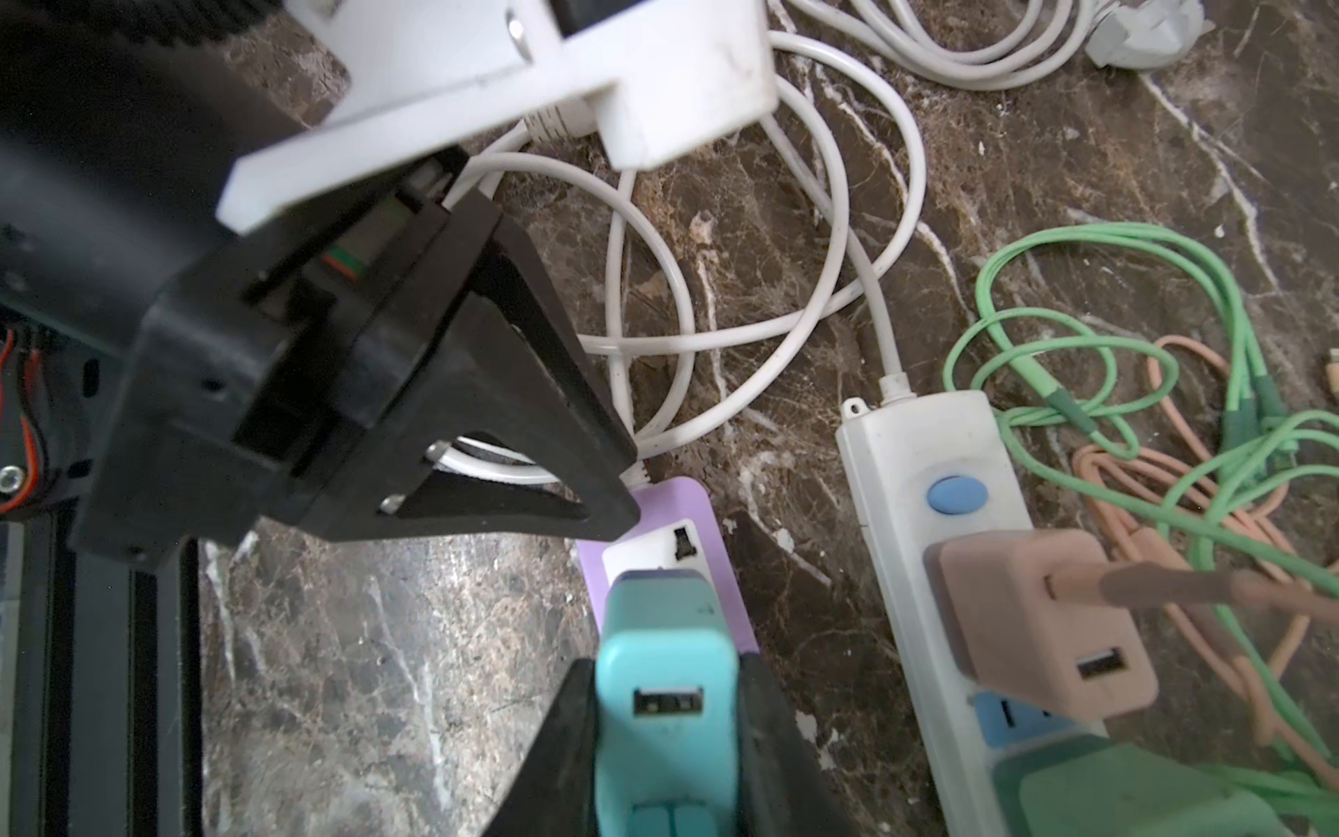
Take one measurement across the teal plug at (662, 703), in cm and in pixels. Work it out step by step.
Actual size ≈ 2.4 cm
Edges: (599, 703), (736, 703)
Size in pixels = 736 - 599 = 137 px
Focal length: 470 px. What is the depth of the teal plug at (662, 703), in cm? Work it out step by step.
Depth = focal length * actual size / size in pixels = 470 * 2.4 / 137 = 8.2 cm
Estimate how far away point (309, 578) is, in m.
0.185
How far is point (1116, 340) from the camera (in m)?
0.197
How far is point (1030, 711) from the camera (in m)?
0.153
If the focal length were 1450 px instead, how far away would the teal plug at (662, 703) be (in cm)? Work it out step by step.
Depth = focal length * actual size / size in pixels = 1450 * 2.4 / 137 = 25.4 cm
